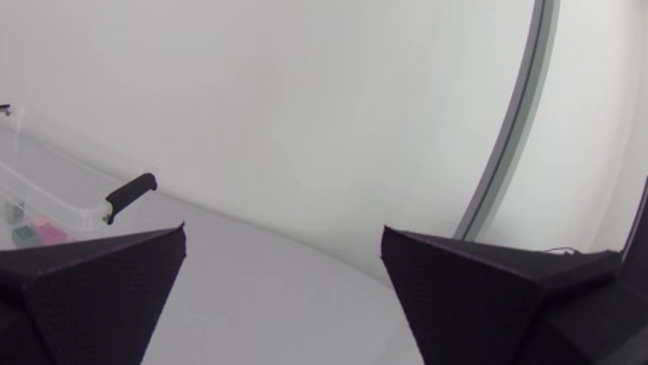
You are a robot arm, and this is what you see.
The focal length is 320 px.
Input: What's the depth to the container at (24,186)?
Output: 7.6 in
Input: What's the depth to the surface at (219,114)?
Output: 27.1 in
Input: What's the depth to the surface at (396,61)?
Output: 29.6 in
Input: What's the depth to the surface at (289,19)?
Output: 25.9 in
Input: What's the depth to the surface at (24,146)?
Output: 13.1 in
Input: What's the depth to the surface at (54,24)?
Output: 20.0 in
